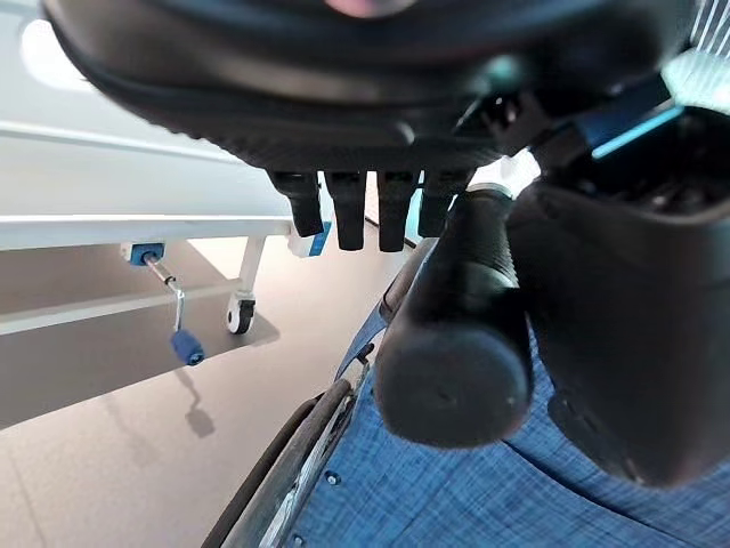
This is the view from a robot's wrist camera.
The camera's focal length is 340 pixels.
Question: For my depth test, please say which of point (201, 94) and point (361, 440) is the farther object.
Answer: point (361, 440)

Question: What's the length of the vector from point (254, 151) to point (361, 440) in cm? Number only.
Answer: 25.3

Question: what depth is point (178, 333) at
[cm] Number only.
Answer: 55.2

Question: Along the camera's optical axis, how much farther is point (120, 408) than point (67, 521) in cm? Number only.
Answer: 14.4

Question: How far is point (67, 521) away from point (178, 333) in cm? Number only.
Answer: 33.6

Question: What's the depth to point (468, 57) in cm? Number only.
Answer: 4.5

